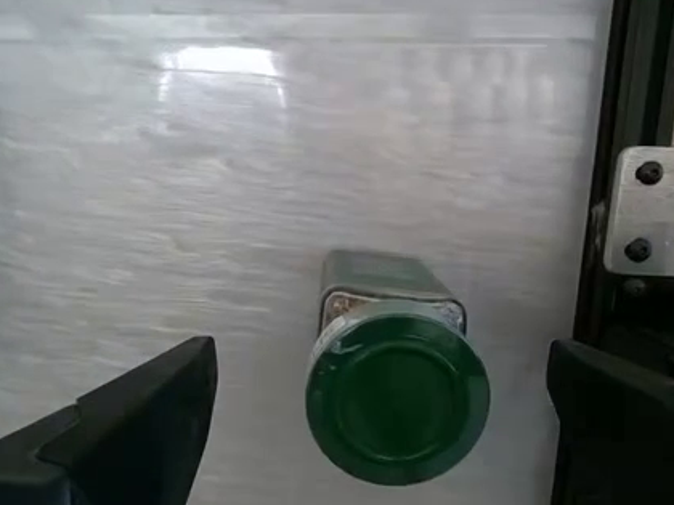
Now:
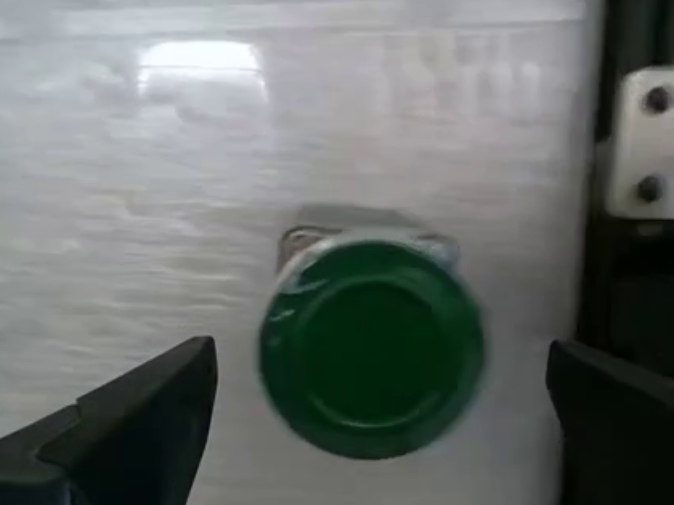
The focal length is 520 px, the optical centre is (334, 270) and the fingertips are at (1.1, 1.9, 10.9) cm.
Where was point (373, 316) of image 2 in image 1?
[399, 373]
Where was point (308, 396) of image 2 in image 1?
[345, 436]
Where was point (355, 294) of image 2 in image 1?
[385, 355]
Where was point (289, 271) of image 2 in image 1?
[333, 334]
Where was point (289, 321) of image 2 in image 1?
[331, 375]
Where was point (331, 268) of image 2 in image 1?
[366, 335]
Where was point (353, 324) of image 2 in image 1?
[383, 379]
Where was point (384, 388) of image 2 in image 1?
[406, 430]
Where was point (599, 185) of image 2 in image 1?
[596, 239]
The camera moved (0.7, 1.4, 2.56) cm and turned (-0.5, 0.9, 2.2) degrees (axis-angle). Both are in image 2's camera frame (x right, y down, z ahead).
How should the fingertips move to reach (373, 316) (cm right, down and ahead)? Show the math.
Same point in image 1: (399, 373)
Lens distortion: small
Without the rotation = (399, 373) rotated by (0.5, -0.9, -2.2) degrees = (394, 366)
Shift in y = 366 − 316 = 50 px
Pixels from centre = 366 − 270 = 96 px
Depth = (focal length × move down − pixels from centre × move ahead) ÷ shift = (520 × 1.4 − 96 × 2.56) ÷ 50 = (728 − 245.76) ÷ 50 = 482.24 ÷ 50 = 9.6 cm
Right of the camera = (x − centre x) × depth ÷ focal length = (373 − 334) × 9.6 ÷ 520 = 0.7 cm
Down from the camera = (y − centre y) × depth ÷ focal length = (316 − 270) × 9.6 ÷ 520 = 0.8 cm
From the fingertips = (right, down, depth) − fingertips = (0.7, 0.8, 9.6) − (1.1, 1.9, 10.9) = (-0.4, -1.1, -1.3) cm
Would closing now pinch that exact spot? maybe
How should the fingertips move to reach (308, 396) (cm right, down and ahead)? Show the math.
Same point in image 1: (345, 436)
Lens distortion: small
Without the rotation = (345, 436) rotated by (0.5, -0.9, -2.2) degrees = (343, 431)
Shift in x = 343 − 308 = 35 px
Pixels from centre = 343 − 334 = 9 px
Depth = (focal length × move right − pixels from centre × move ahead) ÷ shift = (520 × 0.7 − 9 × 2.56) ÷ 35 = (364 − 23.04) ÷ 35 = 340.96 ÷ 35 = 9.7 cm
Right of the camera = (x − centre x) × depth ÷ focal length = (308 − 334) × 9.7 ÷ 520 = -0.5 cm
Down from the camera = (y − centre y) × depth ÷ focal length = (396 − 270) × 9.7 ÷ 520 = 2.4 cm
From the fingertips = (right, down, depth) − fingertips = (-0.5, 2.4, 9.7) − (1.1, 1.9, 10.9) = (-1.6, 0.5, -1.2) cm
Would closing now pinch that exact spot? yes
